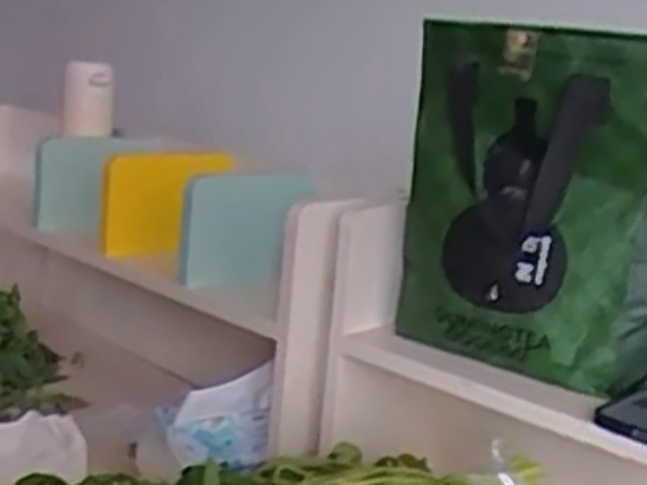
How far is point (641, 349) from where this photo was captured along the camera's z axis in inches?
28.79

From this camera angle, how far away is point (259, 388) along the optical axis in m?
0.891

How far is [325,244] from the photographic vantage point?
80.8 centimetres

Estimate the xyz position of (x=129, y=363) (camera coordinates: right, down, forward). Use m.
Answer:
(-0.241, 0.150, 1.204)

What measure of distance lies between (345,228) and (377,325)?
101mm

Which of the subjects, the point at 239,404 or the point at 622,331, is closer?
the point at 622,331

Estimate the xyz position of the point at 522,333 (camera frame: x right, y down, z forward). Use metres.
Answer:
(0.153, 0.070, 0.749)

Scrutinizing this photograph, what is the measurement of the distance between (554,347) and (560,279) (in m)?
0.053

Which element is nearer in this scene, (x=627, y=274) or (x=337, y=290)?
(x=627, y=274)

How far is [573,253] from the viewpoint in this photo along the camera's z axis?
732mm

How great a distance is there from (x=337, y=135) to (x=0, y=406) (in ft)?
2.042

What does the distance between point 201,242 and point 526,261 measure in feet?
1.129

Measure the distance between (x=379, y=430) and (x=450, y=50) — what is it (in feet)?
1.142

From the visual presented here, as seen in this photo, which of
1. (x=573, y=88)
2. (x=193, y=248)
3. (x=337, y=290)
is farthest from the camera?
(x=193, y=248)

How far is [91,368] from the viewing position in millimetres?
1198

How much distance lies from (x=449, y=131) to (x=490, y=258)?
0.363 ft

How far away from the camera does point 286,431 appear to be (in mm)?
869

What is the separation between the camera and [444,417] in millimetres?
901

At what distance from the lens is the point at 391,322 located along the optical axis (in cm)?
86.3

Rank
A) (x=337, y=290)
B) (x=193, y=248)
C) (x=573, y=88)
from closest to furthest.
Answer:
(x=573, y=88), (x=337, y=290), (x=193, y=248)

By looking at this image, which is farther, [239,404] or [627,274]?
[239,404]

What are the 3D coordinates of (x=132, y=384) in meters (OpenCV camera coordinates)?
(-0.237, 0.176, 1.202)

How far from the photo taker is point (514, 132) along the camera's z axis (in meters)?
0.754
